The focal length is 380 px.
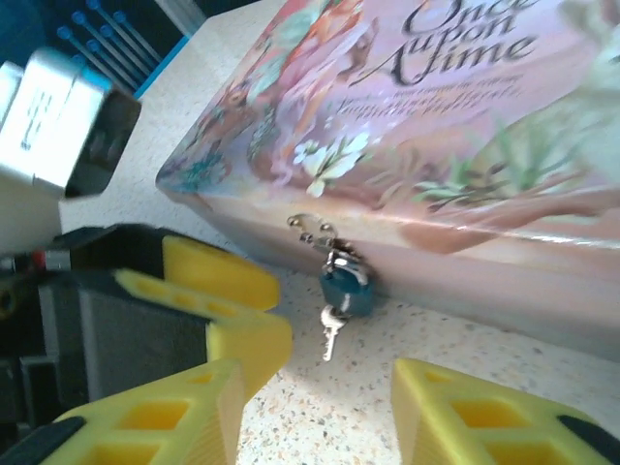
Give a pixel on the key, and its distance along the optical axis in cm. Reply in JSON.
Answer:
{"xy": [330, 332], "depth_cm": 20.5}

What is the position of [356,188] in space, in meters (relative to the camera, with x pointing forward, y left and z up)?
(0.131, -0.015, 0.017)

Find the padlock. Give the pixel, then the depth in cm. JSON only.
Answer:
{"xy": [346, 289], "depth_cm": 16.3}

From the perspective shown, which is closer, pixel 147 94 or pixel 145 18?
pixel 147 94

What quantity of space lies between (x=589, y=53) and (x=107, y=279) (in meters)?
0.159

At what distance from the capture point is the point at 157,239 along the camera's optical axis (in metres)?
0.180

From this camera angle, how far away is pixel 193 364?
11.0 cm

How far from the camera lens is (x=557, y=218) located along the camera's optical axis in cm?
9.0

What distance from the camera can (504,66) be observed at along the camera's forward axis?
12.6 cm

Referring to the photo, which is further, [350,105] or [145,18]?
[145,18]

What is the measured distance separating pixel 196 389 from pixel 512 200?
0.290 feet

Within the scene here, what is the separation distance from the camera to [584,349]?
142 mm

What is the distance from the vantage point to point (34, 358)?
0.352ft

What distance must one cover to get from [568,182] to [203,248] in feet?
0.512

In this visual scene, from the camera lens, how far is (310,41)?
21.3 centimetres

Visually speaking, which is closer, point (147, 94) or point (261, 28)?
point (261, 28)

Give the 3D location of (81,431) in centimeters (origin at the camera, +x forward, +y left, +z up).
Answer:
(6.1, 3.7, -3.2)

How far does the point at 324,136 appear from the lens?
0.159 meters
